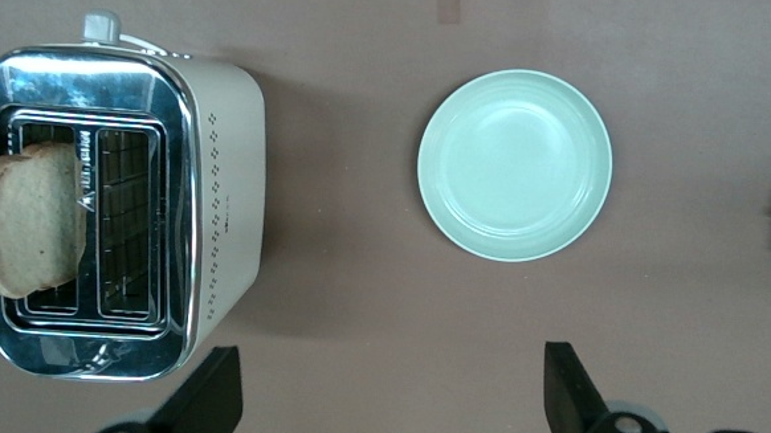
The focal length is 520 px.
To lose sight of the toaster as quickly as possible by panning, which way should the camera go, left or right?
right
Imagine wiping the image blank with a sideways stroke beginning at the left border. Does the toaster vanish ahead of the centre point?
yes
